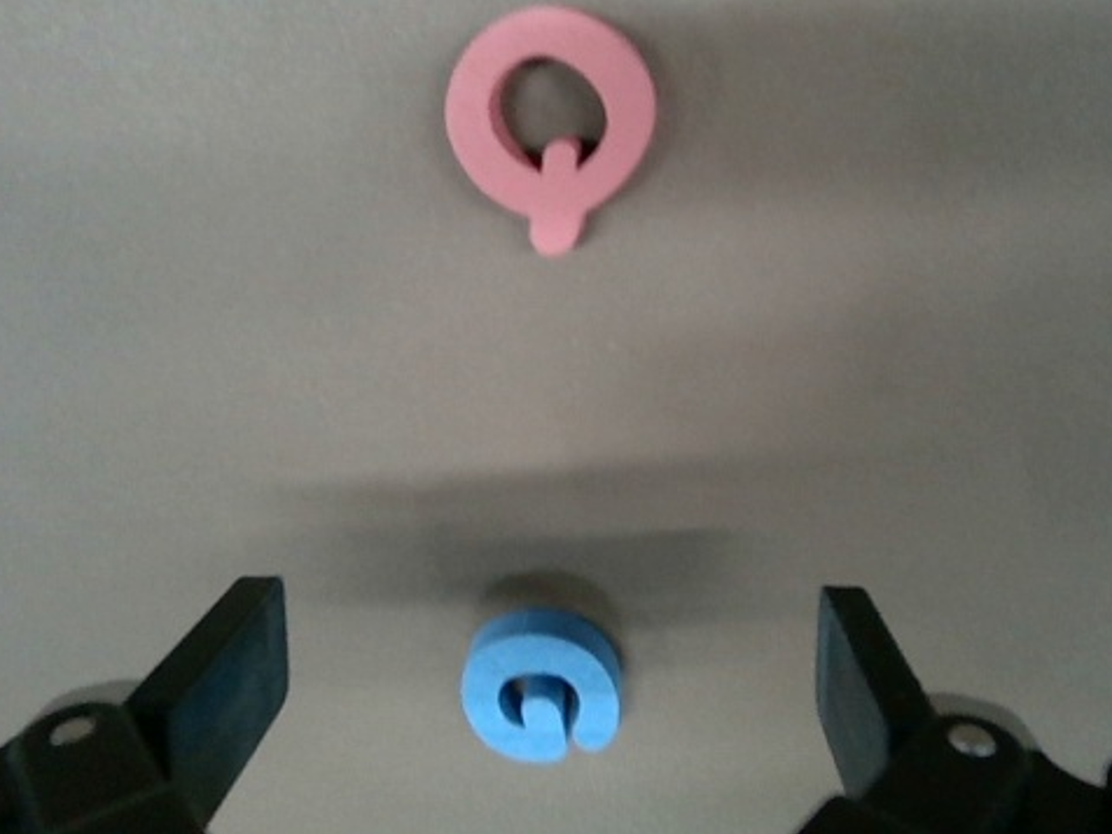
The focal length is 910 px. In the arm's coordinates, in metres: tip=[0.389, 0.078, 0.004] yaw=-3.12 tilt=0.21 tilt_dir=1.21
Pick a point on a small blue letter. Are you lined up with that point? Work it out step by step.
Small blue letter: at (543, 692)
Spot straight below the gripper: (563, 581)
Gap right in the picture ≈ -0.004 m
Gap up in the picture ≈ -0.023 m
Picture right, in the arm's axes = (cos(yaw), sin(yaw)) = (cos(-3.12), sin(-3.12)) = (-1.000, -0.022)
Picture up, in the arm's axes = (-sin(yaw), cos(yaw)) = (0.022, -1.000)
Move = gap right × picture right + gap up × picture up = -0.004 × (-1.000, -0.022) + (-0.023) × (0.022, -1.000) = (0.003, 0.023) m
New position = tip + move = (0.389, 0.078) + (0.003, 0.023) = (0.392, 0.101) m
Distance to move = √(0.003² + 0.023²) = 0.023 m
Lined up (within 0.02 m)? 0.023 ≥ 0.02, so no
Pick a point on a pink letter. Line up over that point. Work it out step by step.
Pink letter: at (552, 148)
Spot straight below the gripper: (563, 581)
Gap right in the picture ≈ 0.003 m
Gap up in the picture ≈ 0.086 m
Picture right, in the arm's axes = (cos(yaw), sin(yaw)) = (cos(-3.12), sin(-3.12)) = (-1.000, -0.022)
Picture up, in the arm's axes = (-sin(yaw), cos(yaw)) = (0.022, -1.000)
Move = gap right × picture right + gap up × picture up = 0.003 × (-1.000, -0.022) + 0.086 × (0.022, -1.000) = (-0.001, -0.086) m
New position = tip + move = (0.389, 0.078) + (-0.001, -0.086) = (0.388, -0.008) m
Distance to move = √((-0.001)² + (-0.086)²) = 0.086 m
Lined up already (within 0.02 m)? 0.086 ≥ 0.02, so no
